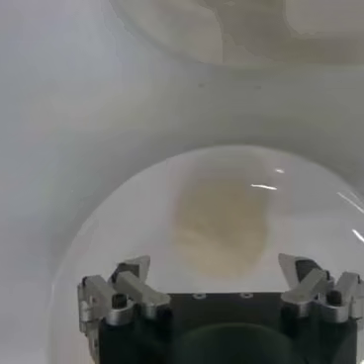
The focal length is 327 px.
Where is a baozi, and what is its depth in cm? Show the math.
Position in the image: (217, 222)
Opposite edges: (220, 177), (220, 277)
Size in the image = 277 − 177 = 100 px
Actual size ≈ 9.0 cm
Depth = focal length × actual size / size in the image = 327 × 9.0 / 100 = 29.4 cm
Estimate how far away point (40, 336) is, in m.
0.288
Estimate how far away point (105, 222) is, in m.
0.271
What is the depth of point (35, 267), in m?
0.284
